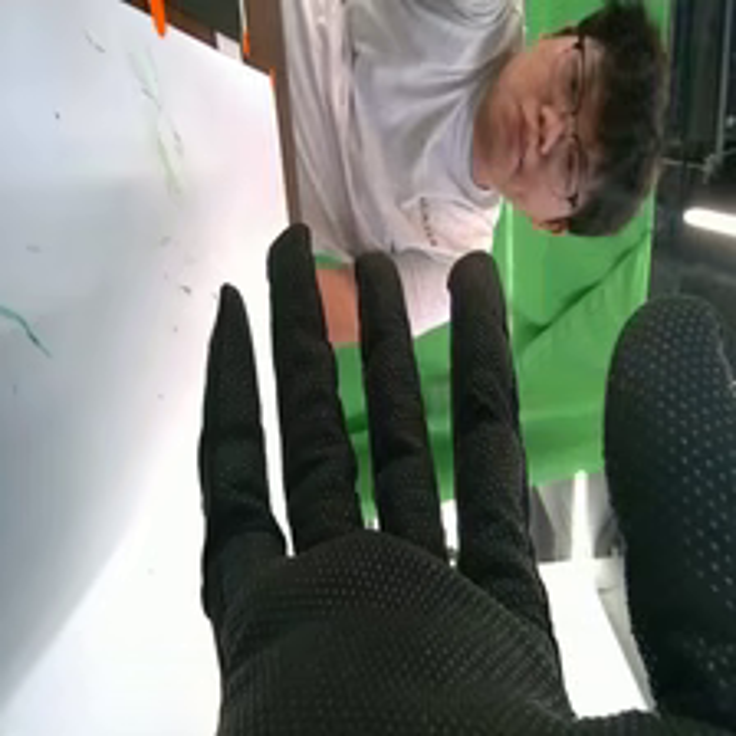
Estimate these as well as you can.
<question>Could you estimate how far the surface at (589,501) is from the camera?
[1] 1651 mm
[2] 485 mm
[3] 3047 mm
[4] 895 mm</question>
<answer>[3]</answer>
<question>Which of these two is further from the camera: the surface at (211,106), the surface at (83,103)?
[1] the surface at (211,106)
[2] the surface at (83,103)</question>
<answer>[1]</answer>
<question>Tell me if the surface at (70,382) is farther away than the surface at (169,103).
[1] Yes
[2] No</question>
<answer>[2]</answer>
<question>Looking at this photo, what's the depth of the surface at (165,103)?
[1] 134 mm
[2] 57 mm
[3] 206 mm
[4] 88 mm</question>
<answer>[3]</answer>
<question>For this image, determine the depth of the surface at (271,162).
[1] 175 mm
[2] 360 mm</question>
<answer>[2]</answer>
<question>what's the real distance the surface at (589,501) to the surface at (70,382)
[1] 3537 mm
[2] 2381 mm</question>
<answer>[1]</answer>
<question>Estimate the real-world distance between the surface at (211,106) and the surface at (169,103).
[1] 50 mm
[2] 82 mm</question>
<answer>[1]</answer>
